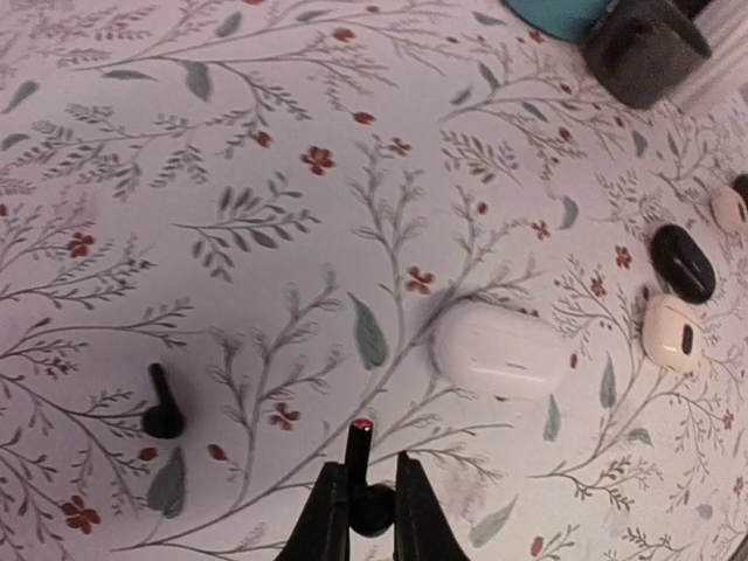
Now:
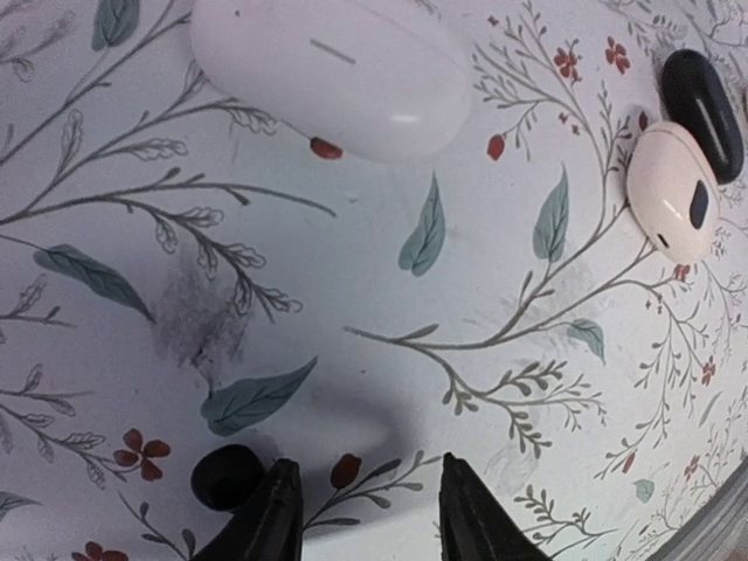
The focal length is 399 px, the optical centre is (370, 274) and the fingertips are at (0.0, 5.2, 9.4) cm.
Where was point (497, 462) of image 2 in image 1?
[608, 518]
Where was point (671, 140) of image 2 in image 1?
[663, 310]
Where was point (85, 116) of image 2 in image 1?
[377, 410]
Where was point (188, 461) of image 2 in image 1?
out of view
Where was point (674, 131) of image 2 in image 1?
[664, 303]
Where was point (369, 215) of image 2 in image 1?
[527, 421]
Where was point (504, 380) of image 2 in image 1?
[601, 475]
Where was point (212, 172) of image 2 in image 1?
[455, 424]
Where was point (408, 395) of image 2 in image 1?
[558, 499]
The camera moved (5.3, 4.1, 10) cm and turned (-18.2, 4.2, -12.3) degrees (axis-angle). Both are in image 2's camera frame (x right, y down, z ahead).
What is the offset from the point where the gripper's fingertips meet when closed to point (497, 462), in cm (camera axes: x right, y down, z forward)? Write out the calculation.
Same point in image 1: (608, 518)
Lens distortion: too large to triangulate
Estimated depth ≈ 11.5 cm
Right of the camera ≈ 4.1 cm
Down from the camera ≈ 6.1 cm
From the fingertips = (right, down, depth) − fingertips = (4.1, 6.1, 11.5) − (0.0, 5.2, 9.4) = (4.1, 0.9, 2.1) cm
If I closed now, would that point be between the fingertips? no
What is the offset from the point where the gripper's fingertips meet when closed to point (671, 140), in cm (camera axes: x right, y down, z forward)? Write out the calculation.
Same point in image 1: (663, 310)
Lens distortion: too large to triangulate
Estimated depth ≈ 10.7 cm
Right of the camera ≈ 10.5 cm
Down from the camera ≈ -4.7 cm
From the fingertips = (right, down, depth) − fingertips = (10.5, -4.7, 10.7) − (0.0, 5.2, 9.4) = (10.5, -9.9, 1.3) cm
If I closed now, would that point be between the fingertips? no
